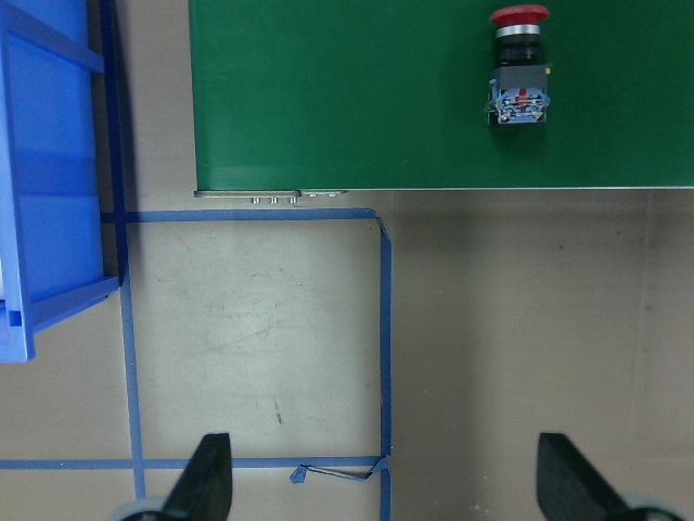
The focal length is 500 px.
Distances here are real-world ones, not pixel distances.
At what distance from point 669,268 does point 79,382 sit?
1.843ft

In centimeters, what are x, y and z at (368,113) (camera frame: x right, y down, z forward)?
(1.4, -11.1, 37.4)

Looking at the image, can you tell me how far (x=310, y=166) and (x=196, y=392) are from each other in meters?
0.248

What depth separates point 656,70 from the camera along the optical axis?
14.67 inches

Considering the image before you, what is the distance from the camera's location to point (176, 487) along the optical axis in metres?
0.115

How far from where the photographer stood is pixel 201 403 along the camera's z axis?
0.479 metres

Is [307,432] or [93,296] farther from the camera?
[307,432]

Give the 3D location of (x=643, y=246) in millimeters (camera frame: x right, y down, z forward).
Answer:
(270, -14, 461)

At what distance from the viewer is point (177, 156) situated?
1.465 ft

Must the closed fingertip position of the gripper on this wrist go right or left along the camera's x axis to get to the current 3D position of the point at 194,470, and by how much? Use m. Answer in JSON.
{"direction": "left", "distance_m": 0.050}

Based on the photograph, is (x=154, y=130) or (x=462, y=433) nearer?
(x=154, y=130)

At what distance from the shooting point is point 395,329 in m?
0.470

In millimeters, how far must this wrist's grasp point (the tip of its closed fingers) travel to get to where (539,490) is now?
46

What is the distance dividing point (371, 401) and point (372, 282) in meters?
0.115

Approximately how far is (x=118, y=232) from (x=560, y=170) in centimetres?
37.8

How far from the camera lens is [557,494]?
13.1 cm

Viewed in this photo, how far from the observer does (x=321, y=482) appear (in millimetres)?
491

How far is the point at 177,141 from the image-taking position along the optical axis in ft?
1.459

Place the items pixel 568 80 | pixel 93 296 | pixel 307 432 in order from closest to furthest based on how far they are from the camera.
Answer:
pixel 568 80
pixel 93 296
pixel 307 432

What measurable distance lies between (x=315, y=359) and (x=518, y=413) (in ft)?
0.663

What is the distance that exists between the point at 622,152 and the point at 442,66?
0.496 ft

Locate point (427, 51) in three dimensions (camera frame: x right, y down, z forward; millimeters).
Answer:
(57, -155, 369)

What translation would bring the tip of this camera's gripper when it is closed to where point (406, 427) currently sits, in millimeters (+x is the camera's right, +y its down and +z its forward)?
(42, 101, 323)

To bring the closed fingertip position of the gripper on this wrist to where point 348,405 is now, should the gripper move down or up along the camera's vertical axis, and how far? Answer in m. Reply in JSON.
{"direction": "down", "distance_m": 0.079}

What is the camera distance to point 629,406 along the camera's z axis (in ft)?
1.583

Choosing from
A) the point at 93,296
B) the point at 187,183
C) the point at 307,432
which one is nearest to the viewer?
the point at 93,296
